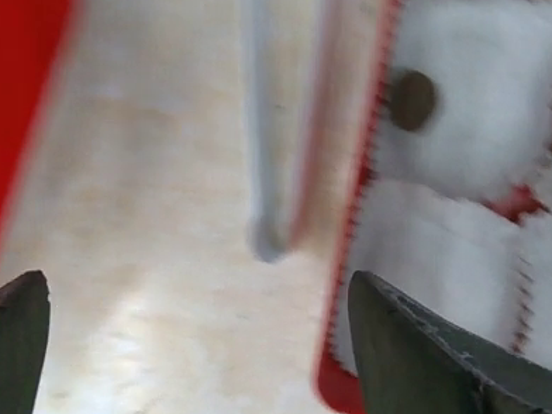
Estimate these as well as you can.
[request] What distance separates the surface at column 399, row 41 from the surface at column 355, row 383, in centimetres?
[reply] roughly 15.1 cm
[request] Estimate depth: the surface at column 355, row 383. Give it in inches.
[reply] 10.6 in.
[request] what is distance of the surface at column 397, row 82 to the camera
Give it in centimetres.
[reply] Somewhere near 27.4 cm.
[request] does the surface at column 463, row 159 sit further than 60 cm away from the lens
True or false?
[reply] False
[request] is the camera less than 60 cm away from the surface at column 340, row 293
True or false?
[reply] True
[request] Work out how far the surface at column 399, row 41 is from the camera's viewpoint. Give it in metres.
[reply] The camera is 0.274 m from the surface at column 399, row 41.
